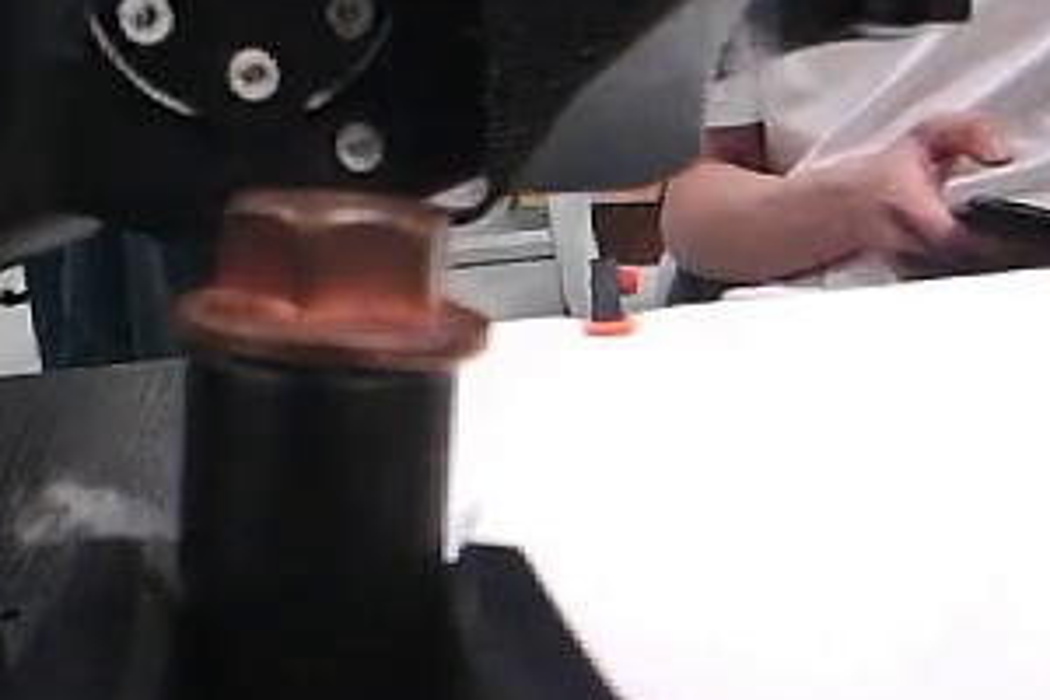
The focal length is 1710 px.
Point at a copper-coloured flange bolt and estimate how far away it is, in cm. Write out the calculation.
Pixel: (330, 278)
Edges: (330, 366), (344, 195)
Apparent size = sqrt((344 - 330)^2 + (366 - 195)^2) = 172 px
Real size: about 1.1 cm
Distance = focal length * real size / apparent size = 1710 * 1.1 / 172 = 10.9 cm
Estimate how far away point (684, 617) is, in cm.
44.5
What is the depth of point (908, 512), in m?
0.486
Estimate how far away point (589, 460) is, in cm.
54.5
